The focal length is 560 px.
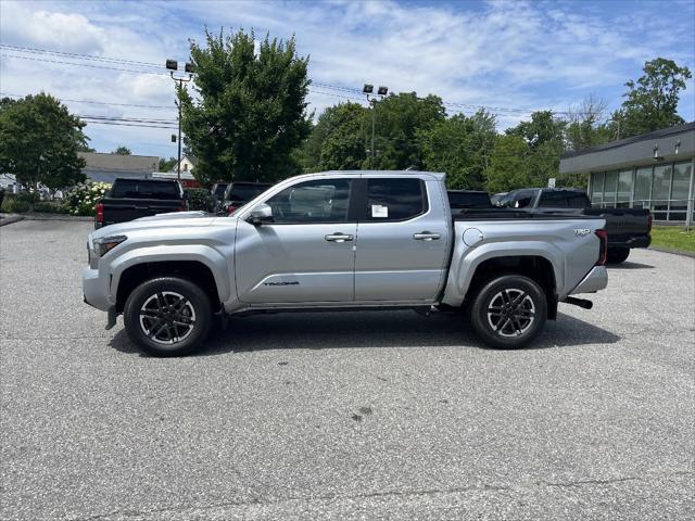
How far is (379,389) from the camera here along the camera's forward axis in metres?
4.78

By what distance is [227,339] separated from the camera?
631 cm

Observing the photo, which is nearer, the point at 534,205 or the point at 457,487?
the point at 457,487

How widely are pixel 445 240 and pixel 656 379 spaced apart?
7.71 ft

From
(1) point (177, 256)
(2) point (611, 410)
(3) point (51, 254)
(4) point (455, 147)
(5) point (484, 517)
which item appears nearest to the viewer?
(5) point (484, 517)

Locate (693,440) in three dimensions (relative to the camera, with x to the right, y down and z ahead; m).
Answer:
(2.40, 1.25, 3.91)

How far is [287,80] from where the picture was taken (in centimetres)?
2305

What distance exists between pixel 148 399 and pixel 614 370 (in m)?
4.25

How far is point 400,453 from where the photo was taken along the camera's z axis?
3646mm

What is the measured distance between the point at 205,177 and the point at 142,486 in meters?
23.6

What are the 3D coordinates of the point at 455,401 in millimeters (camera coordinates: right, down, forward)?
(869, 1131, 4523)

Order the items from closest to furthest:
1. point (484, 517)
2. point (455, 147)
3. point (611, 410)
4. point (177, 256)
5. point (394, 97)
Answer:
point (484, 517)
point (611, 410)
point (177, 256)
point (455, 147)
point (394, 97)

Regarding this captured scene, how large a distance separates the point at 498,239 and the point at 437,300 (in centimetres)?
92

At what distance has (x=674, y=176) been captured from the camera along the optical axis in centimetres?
2661

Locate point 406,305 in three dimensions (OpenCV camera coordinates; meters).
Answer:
(0.64, 0.48, 6.05)

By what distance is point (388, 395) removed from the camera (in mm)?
4633

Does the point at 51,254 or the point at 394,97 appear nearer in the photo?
the point at 51,254

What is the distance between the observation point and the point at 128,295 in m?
5.79

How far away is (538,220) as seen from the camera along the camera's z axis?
20.1 ft

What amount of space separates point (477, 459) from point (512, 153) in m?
56.6

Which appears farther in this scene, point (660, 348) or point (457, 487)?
point (660, 348)

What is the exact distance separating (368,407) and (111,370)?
2485mm

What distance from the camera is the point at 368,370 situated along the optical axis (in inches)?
207
